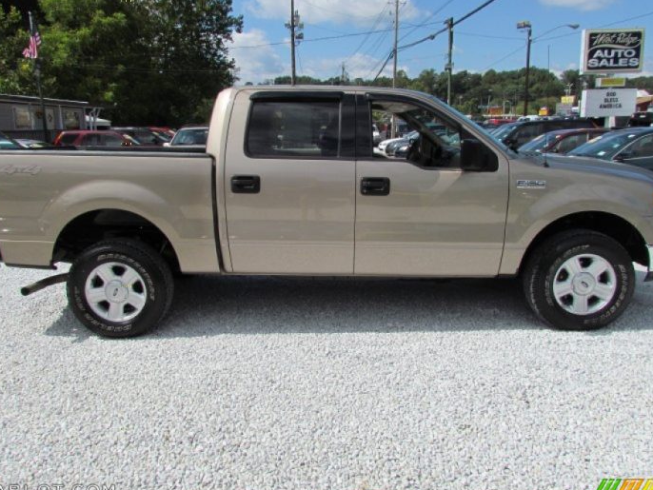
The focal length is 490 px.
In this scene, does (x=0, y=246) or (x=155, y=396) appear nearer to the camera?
(x=155, y=396)

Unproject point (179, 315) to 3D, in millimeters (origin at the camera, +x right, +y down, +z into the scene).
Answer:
(-1282, 613, 4280)

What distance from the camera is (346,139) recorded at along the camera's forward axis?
3.73m

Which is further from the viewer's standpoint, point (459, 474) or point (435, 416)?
point (435, 416)

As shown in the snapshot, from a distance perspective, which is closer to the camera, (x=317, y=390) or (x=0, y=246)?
(x=317, y=390)

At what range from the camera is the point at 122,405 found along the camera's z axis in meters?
2.92

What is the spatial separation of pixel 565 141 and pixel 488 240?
406 inches

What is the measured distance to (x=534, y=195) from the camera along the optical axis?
12.4ft

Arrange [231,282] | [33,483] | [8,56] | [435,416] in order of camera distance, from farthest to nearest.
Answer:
[8,56], [231,282], [435,416], [33,483]

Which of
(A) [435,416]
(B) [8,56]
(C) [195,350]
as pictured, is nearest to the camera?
(A) [435,416]

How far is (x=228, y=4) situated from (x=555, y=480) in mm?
50885

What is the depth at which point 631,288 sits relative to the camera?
12.8ft

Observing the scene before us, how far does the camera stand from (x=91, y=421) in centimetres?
276

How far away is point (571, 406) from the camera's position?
2.94 meters

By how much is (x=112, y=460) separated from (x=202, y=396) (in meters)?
0.66

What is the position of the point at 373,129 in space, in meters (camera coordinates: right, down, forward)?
(0.36, -0.88, 3.79)

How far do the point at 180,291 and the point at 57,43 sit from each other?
34660 millimetres

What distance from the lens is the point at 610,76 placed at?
74.0 ft

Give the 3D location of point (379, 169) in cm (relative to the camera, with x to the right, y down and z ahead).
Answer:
(39, -56, 371)

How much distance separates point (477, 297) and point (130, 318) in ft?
10.1

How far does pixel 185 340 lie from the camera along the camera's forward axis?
12.4ft

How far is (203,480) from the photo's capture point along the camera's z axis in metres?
2.33

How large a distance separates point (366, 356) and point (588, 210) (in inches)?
80.0
